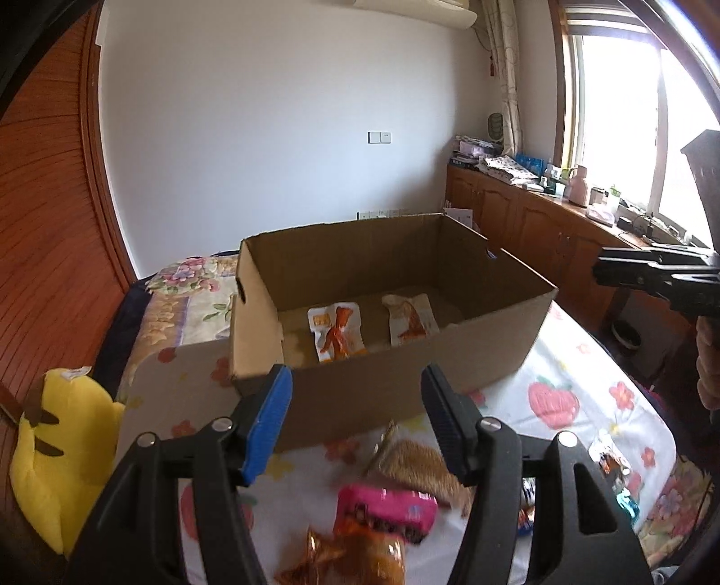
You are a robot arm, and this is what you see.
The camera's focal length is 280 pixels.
Operator: How far is the spot at (193,141) located from the spot at (476,110), in centimetres?
Robot: Approximately 207.1 cm
Operator: what depth is the spot at (345,523) at
Measure in centimetres.
Robot: Approximately 15.1 cm
Operator: Is the spot at (193,141) more distant from the camera than 100 cm?
Robot: Yes
Operator: Pick the nearer of the spot at (333,290) and the spot at (245,464).
Robot: The spot at (245,464)
Operator: Find the real distance, not the image one, between the spot at (345,523) and the spot at (412,296). Measure in centimetres.
Robot: Approximately 33.4 cm
Operator: Tell me the distance between the camera and the spot at (412,296). Measure in centimetres.
Robot: Approximately 42.6 cm
